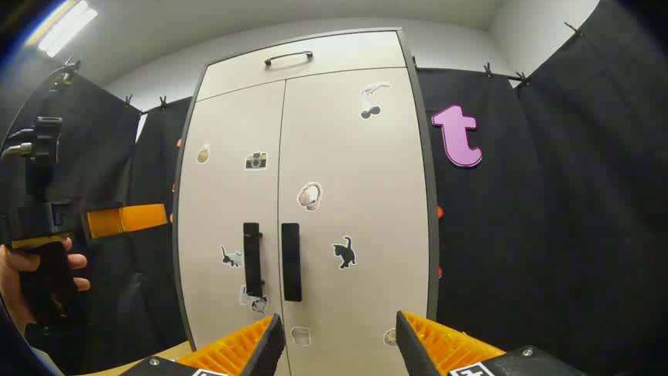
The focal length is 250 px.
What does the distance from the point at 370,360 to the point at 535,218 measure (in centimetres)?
81.3

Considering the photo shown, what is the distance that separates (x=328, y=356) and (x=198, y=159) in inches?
20.08

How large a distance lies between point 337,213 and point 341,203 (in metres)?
0.02

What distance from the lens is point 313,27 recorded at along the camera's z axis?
162.8 centimetres

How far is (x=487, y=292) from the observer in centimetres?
69.9

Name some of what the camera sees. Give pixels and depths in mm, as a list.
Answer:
- shoe cabinet (349, 319): 354 mm

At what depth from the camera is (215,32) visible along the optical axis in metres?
1.70

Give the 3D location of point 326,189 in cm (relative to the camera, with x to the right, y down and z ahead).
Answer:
(-1.3, 0.3, 40.5)

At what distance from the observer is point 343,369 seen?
33.4 cm

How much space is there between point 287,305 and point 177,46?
9.155ft

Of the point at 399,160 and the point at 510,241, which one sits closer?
the point at 399,160

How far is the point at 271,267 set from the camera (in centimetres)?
39.7

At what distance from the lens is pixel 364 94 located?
0.43m

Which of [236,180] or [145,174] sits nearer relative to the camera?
[236,180]

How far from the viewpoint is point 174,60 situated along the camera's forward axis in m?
1.78

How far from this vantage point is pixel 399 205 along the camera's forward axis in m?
0.37

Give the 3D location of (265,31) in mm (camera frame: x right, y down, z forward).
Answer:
(-589, -1558, 1702)
